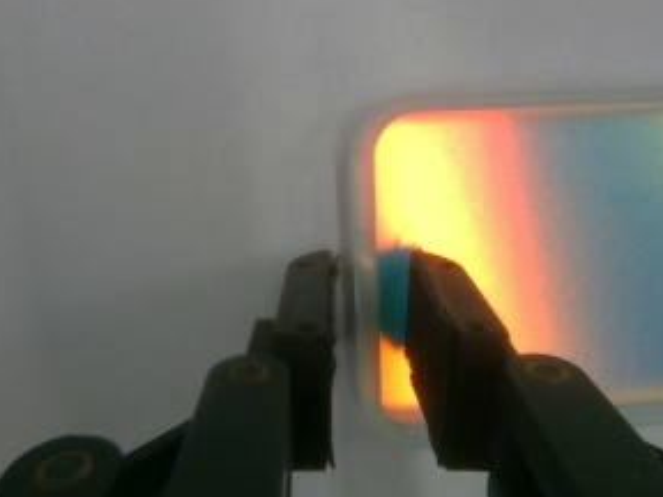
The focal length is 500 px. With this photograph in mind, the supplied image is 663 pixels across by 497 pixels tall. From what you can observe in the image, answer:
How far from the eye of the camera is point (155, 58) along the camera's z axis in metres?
0.101

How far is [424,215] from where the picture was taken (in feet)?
0.359

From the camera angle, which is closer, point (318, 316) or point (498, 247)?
point (318, 316)

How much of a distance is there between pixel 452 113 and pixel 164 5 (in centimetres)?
6.3

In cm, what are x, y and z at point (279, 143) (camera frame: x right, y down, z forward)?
(-1.1, -2.2, 10.7)

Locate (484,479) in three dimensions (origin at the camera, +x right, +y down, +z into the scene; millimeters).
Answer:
(38, 58, 125)

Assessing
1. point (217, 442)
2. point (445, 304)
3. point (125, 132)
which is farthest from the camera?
point (125, 132)

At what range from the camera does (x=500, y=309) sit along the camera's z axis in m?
0.102

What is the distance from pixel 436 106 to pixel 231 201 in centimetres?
4.9

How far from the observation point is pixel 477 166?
0.368 feet

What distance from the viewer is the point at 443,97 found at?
0.358 feet

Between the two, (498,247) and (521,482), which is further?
(498,247)

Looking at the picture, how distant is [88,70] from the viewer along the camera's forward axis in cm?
10.0

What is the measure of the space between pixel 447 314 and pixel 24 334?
0.296ft

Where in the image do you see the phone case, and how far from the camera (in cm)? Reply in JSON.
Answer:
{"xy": [585, 245], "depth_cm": 11.8}

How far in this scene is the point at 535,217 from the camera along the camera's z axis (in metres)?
0.116

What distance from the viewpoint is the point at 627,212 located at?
0.118 metres

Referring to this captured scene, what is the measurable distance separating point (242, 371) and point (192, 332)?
52 millimetres
